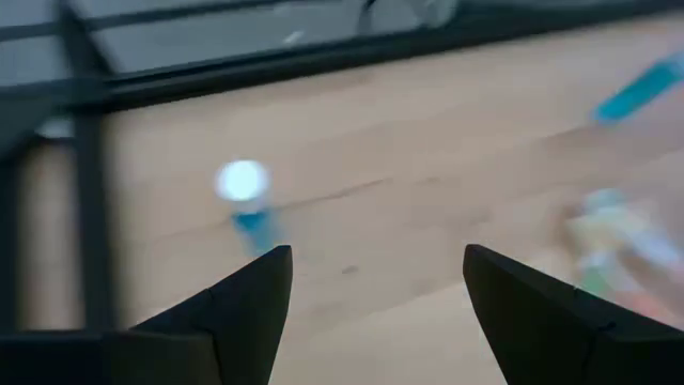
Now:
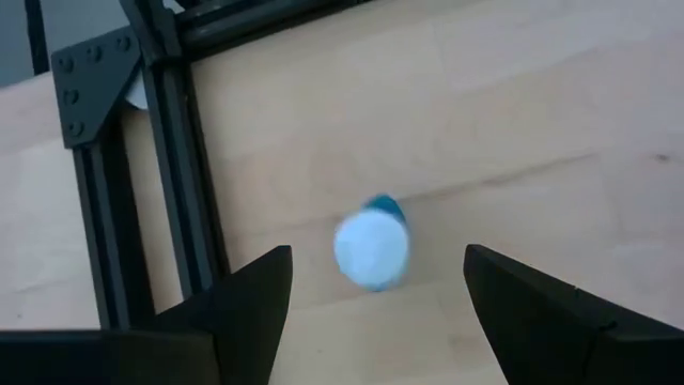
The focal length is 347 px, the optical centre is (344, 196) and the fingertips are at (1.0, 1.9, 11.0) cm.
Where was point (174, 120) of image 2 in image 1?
[87, 150]
